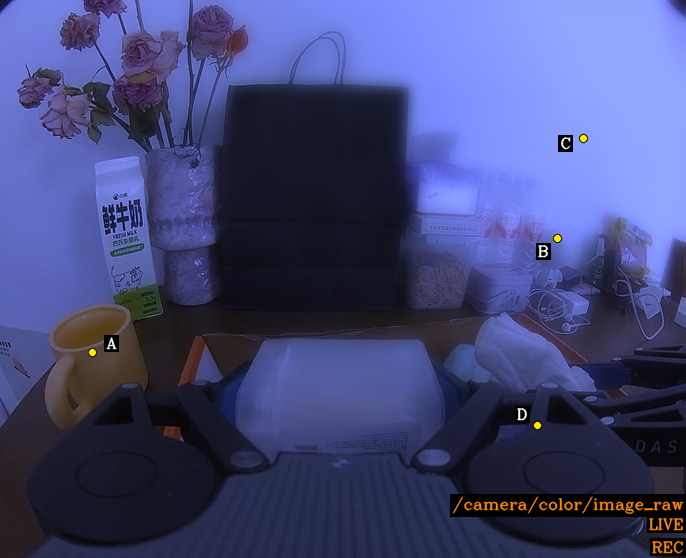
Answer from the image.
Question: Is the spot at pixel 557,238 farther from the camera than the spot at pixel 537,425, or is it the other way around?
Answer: The spot at pixel 557,238.

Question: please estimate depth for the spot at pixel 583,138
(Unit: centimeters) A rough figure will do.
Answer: Around 51 centimetres.

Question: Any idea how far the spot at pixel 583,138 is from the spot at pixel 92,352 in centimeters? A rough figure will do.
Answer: Estimated: 90 centimetres.

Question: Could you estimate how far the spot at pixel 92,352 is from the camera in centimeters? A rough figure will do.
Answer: Roughly 21 centimetres.

